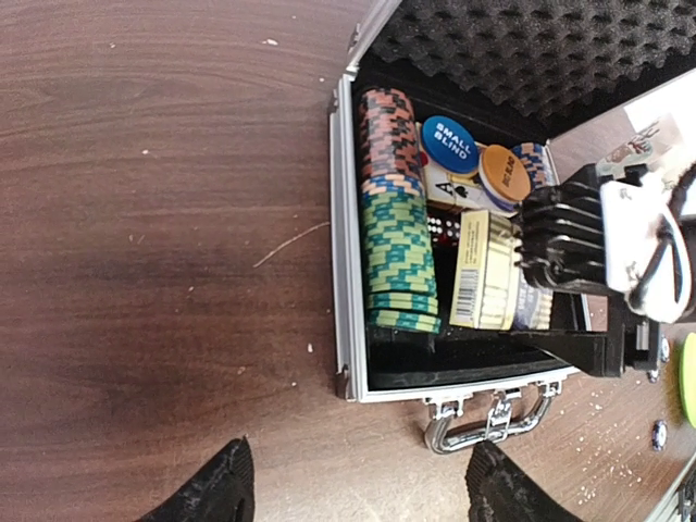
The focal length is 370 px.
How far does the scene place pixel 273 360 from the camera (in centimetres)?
18.6

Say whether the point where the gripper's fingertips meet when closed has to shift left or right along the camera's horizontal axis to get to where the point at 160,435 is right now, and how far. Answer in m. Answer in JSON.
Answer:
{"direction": "left", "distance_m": 0.098}

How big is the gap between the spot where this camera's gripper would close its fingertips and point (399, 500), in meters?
0.128

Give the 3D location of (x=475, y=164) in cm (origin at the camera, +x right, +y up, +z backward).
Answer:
(8.5, 7.7, -24.6)

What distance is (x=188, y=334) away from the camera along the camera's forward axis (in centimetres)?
17.2

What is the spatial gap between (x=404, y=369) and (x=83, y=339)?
16.7 centimetres

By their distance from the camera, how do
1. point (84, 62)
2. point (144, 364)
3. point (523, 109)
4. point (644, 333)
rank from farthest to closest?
point (523, 109) > point (84, 62) > point (144, 364) > point (644, 333)

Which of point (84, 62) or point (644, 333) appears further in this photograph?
point (84, 62)

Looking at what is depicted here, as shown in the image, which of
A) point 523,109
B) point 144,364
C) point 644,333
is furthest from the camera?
point 523,109

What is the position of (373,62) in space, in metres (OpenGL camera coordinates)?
(0.011, 0.143, -0.223)

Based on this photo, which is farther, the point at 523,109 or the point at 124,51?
the point at 523,109

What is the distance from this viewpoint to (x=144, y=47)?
20.5cm

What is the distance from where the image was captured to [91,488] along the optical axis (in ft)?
0.415

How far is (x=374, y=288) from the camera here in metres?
0.186

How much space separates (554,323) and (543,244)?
7.26 inches

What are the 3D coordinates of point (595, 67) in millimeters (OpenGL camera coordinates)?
(175, 150, -201)

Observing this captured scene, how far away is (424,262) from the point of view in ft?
0.616

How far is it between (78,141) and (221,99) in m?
0.100

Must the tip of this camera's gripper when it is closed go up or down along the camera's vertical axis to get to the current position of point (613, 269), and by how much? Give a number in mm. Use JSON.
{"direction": "up", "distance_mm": 54}

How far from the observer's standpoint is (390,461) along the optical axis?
0.193m

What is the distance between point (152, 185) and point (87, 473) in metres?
0.161

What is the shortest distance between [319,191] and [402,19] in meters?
0.125

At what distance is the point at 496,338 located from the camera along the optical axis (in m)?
0.242

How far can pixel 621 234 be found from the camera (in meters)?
0.104

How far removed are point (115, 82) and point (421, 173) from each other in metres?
0.217

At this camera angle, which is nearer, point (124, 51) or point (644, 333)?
point (644, 333)

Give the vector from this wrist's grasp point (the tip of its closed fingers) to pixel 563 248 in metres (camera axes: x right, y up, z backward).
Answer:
(0.064, 0.060, -0.010)
